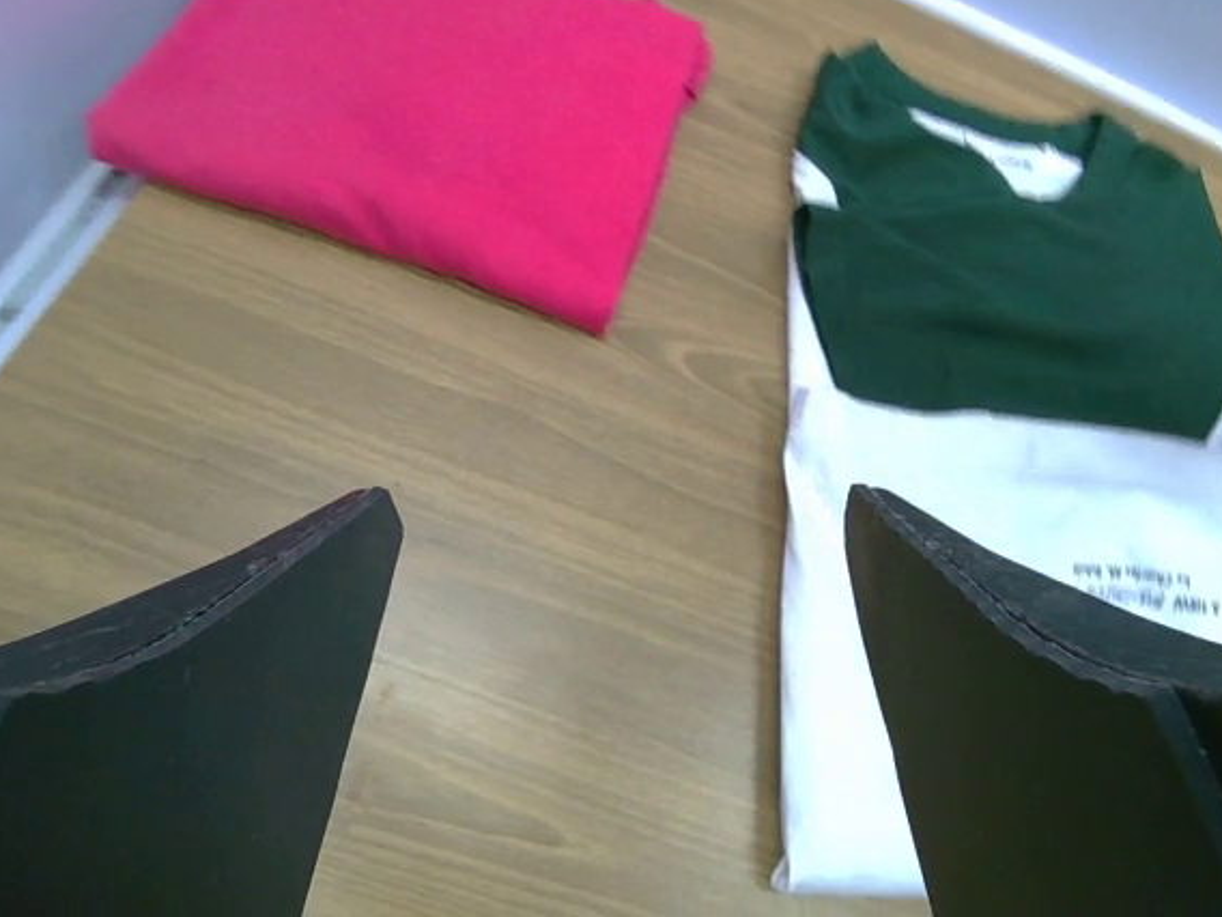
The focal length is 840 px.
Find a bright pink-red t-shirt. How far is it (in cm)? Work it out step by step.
Location: (411, 89)
Endpoints: (184, 12), (660, 182)
Apparent size = √((660 - 184)² + (182 - 12)²) = 505 px
Physical size ≈ 23.6 cm
Distance from the camera = focal length × physical size / apparent size = 840 × 23.6 / 505 = 39.3 cm
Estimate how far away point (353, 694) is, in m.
0.130
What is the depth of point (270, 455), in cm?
33.9
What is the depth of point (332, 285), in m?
0.373
